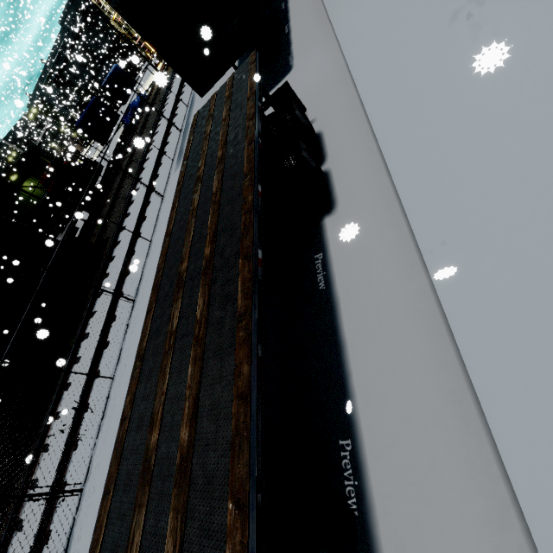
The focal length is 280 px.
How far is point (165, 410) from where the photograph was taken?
273cm

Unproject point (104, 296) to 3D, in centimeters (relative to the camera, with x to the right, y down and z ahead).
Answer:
(-576, 68, 929)

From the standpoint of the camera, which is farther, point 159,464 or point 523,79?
point 523,79

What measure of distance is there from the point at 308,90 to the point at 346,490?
796cm

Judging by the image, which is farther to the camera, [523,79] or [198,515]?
[523,79]

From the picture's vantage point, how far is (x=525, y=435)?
74.1 inches

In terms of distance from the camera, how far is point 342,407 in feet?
10.5

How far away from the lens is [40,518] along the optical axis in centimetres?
599

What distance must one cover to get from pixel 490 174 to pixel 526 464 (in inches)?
97.1

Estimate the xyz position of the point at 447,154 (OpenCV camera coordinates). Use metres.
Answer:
(1.93, -1.38, 3.13)

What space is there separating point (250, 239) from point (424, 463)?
270cm

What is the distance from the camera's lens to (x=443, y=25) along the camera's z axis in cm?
401

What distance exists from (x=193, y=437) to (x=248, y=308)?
1.16 meters

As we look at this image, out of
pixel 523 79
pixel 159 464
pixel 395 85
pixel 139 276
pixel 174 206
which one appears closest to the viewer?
pixel 159 464

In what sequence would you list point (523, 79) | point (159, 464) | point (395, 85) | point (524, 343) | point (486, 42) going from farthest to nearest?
1. point (395, 85)
2. point (486, 42)
3. point (523, 79)
4. point (159, 464)
5. point (524, 343)

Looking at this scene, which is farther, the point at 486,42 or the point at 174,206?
the point at 174,206

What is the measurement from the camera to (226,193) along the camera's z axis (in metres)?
3.81

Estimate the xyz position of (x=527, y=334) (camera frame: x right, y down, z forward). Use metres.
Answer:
(1.89, 0.44, 2.09)

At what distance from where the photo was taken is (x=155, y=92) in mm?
20766

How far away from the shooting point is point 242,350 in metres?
2.36

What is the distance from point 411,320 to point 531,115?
7.64 feet

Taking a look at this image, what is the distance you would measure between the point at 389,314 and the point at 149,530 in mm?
3053

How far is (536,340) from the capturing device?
2.04m
